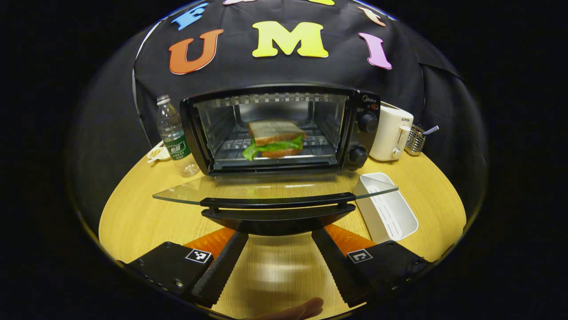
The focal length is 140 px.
Is the white tray at column 386, row 206 further back in the scene than the spot at column 165, row 133? Format: JSON
Answer:
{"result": false}
From where this photo was taken, how far away is the white toaster at column 393, row 134 in millimeters? Format: JSON
Answer:
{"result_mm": 239}
For this image, determine the depth of the spot at column 377, row 158. [millimeters] Format: JSON
Answer:
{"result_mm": 292}
What depth would a depth sensor at the camera report for the spot at column 249, row 165 in millimeters? Format: JSON
Answer:
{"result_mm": 260}
Tell me if the spot at column 295, row 176 is nearer to the camera than 100 mm. Format: JSON
Answer:
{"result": false}
